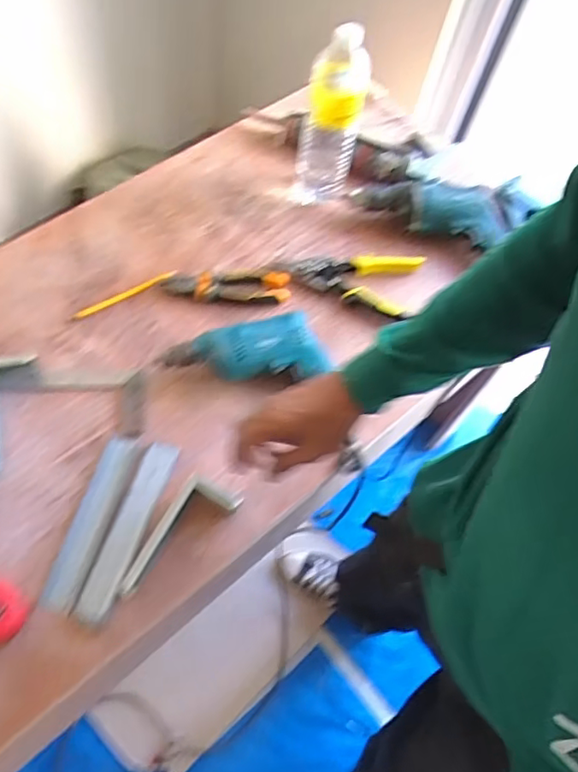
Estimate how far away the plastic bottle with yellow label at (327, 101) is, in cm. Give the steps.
Endpoints: (350, 22), (319, 200)
Physical size ≈ 26.7 cm
Size in pixels = √((350 - 319)² + (200 - 22)²) = 181 px
Focal length ≈ 580 px
Depth = focal length · physical size / size in pixels = 580 · 26.7 / 181 = 85.6 cm
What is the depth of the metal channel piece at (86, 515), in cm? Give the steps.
Endpoints: (129, 438), (51, 610)
Physical size ≈ 23.8 cm
Size in pixels = √((129 - 51)² + (610 - 438)²) = 189 px
Depth = focal length · physical size / size in pixels = 580 · 23.8 / 189 = 73.0 cm
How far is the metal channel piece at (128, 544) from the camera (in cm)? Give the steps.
Endpoints: (166, 444), (87, 624)
Physical size ≈ 24.1 cm
Size in pixels = √((166 - 87)² + (624 - 444)²) = 197 px
Depth = focal length · physical size / size in pixels = 580 · 24.1 / 197 = 71.0 cm
